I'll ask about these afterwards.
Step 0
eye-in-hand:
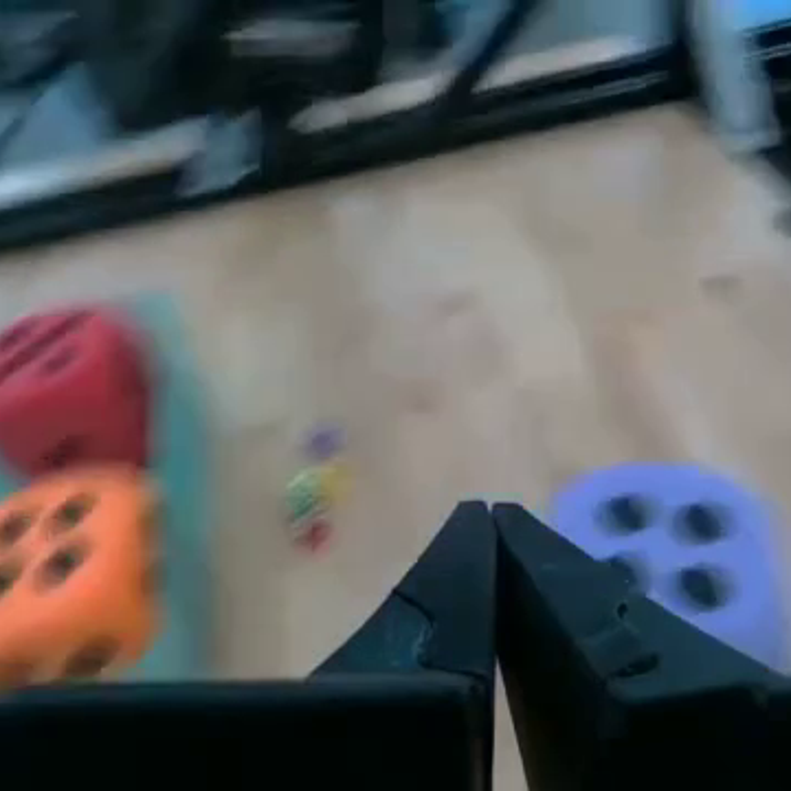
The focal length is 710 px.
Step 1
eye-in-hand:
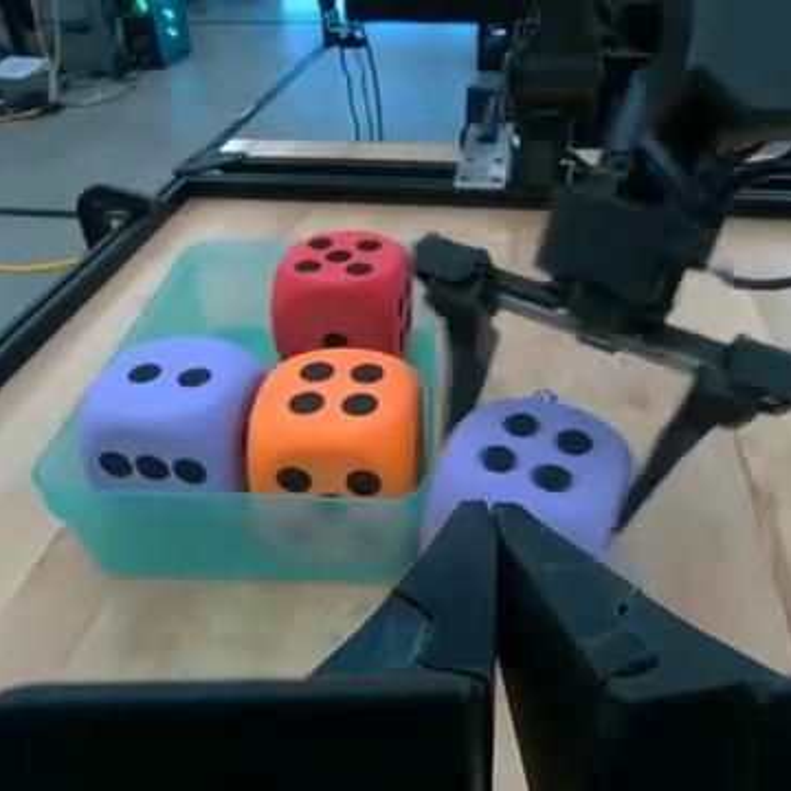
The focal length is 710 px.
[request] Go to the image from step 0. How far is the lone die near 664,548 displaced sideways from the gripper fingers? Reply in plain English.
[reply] 7.0 centimetres to the right, roughly.
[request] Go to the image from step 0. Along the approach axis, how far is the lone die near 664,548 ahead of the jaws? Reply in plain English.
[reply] The lone die near 664,548: 10.9 centimetres.
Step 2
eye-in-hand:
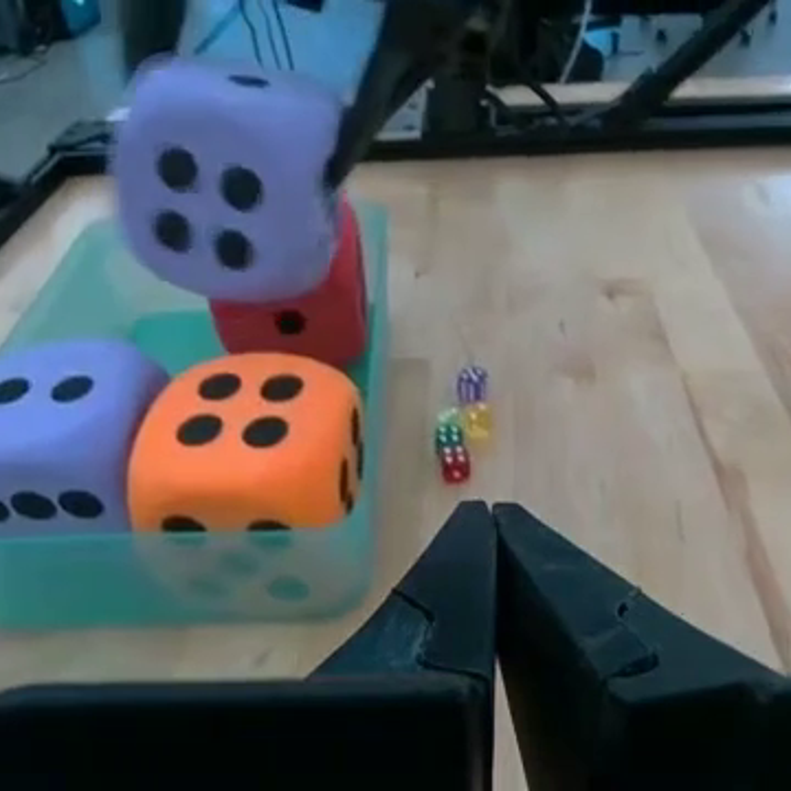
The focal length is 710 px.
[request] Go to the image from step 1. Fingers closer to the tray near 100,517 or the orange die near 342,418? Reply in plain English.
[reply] Looks like the orange die.
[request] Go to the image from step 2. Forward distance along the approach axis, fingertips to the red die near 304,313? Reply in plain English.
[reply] Estimated 21.8 centimetres.
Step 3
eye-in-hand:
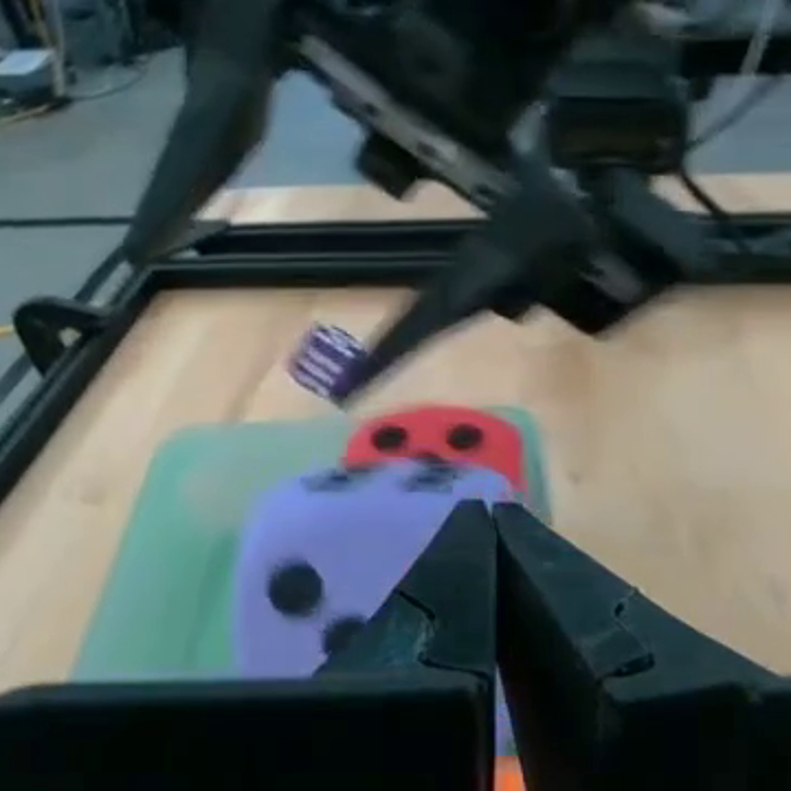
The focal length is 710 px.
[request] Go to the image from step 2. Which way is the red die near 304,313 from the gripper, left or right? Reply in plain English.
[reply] left
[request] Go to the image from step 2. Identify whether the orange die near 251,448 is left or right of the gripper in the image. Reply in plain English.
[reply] Should be left.
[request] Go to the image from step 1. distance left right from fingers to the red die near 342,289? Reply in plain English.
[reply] Approximately 5.9 centimetres to the left.
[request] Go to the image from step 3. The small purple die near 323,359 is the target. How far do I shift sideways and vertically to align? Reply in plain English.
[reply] I'd say 3.6 centimetres to the left and 0.3 centimetres up.
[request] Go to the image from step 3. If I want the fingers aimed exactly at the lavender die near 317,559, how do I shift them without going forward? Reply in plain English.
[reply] About 3.9 centimetres to the left and 5.1 centimetres down.
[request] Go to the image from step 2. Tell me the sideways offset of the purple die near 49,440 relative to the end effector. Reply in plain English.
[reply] Roughly 14.8 centimetres to the left.
